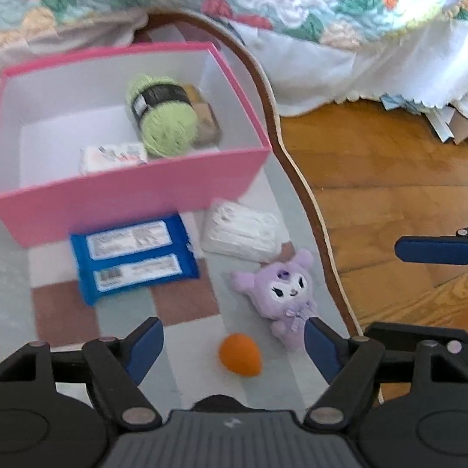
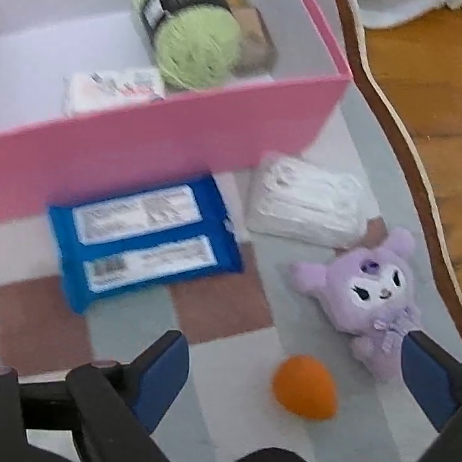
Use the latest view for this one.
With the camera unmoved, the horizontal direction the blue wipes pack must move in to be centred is right.
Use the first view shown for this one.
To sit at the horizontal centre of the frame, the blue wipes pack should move right.
